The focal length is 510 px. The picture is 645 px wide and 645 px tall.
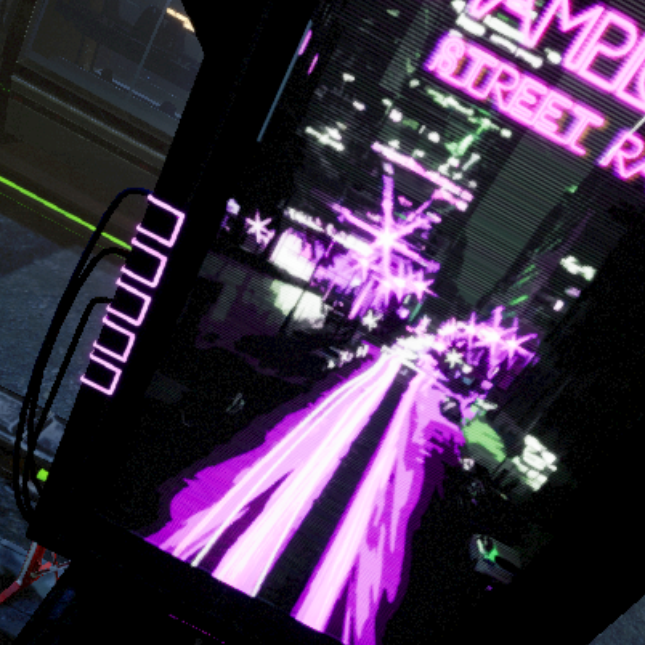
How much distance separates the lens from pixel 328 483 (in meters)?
1.87

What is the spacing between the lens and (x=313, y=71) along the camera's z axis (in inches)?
52.8

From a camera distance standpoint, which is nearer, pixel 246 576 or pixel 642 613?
pixel 246 576

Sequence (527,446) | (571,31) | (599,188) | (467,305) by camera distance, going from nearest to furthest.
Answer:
(571,31), (599,188), (467,305), (527,446)

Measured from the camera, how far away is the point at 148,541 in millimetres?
2103

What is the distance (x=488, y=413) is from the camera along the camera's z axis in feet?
5.48

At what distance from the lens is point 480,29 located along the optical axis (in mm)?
1252

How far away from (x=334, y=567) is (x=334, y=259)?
4.01ft

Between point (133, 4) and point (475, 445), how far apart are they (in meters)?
30.4

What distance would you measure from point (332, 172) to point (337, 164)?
26 mm

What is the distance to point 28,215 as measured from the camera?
38.9ft

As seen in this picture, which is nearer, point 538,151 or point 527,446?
point 538,151

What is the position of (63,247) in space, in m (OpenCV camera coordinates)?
(-5.87, -1.71, 11.45)

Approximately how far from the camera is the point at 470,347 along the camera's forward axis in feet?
5.21

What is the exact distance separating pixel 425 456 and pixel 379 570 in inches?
21.6

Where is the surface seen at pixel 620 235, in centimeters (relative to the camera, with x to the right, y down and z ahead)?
(81, -24, 140)

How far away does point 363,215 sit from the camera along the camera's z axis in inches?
58.1

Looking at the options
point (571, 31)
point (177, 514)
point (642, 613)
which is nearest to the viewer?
point (571, 31)

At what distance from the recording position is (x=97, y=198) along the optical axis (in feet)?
44.2

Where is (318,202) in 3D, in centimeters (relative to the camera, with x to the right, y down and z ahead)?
(-1, -35, 148)

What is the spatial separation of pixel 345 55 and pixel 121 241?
12.3 metres

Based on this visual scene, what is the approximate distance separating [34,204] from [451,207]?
13144 mm

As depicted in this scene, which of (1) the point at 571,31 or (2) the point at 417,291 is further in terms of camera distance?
(2) the point at 417,291
